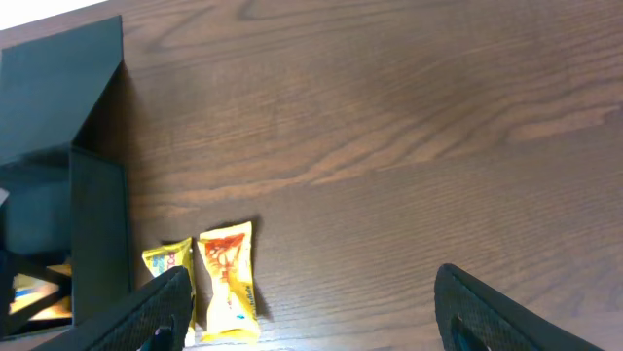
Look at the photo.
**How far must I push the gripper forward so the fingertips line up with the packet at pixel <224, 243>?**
Approx. 20.8 cm.

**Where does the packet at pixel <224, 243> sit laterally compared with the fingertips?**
9.3 cm to the left.

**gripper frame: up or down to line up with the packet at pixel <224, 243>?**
Down.

